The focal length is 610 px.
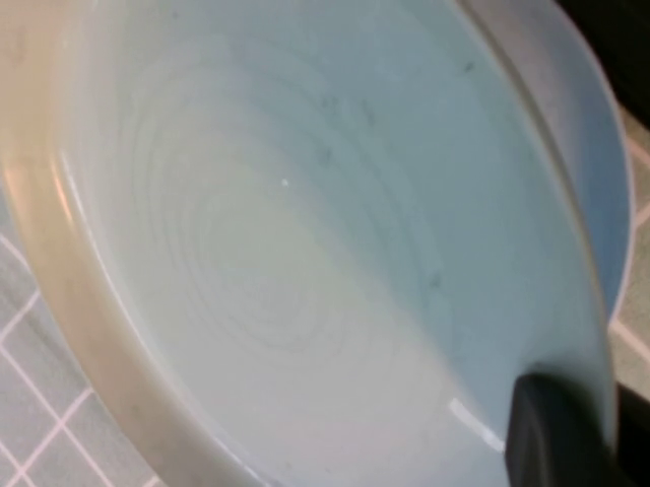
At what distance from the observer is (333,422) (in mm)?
193

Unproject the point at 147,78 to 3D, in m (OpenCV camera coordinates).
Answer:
(-0.048, -0.049, 0.176)

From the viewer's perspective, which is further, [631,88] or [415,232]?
[631,88]

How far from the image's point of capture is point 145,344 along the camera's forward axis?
24.3 cm

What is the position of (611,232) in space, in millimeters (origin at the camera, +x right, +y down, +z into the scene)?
(93, -6, 195)

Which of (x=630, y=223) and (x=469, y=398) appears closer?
(x=469, y=398)

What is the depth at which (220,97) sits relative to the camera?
162 millimetres

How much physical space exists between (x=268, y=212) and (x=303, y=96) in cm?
3.8

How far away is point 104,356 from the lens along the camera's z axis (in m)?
0.24

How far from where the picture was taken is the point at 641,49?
0.18m

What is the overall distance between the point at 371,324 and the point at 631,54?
4.31 inches

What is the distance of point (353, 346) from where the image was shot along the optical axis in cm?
17.2

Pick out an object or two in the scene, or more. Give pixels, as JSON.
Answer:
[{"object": "blue plate", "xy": [594, 152]}]

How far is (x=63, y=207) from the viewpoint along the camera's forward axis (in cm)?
22.9

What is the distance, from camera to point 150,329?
0.24 metres

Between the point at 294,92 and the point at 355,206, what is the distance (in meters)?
0.03

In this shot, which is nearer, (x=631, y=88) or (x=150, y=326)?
(x=631, y=88)

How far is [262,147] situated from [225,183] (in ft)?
0.07
